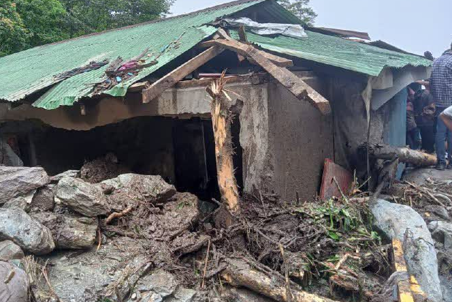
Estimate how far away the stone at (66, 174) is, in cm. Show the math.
Edges: (49, 179), (79, 172)
True span ≈ 39.0 cm
Span in pixels = √((79 - 49)² + (179 - 172)²) = 31 px
Focal length ≈ 370 px
Depth = focal length × true span / span in pixels = 370 × 39.0 / 31 = 465.5 cm
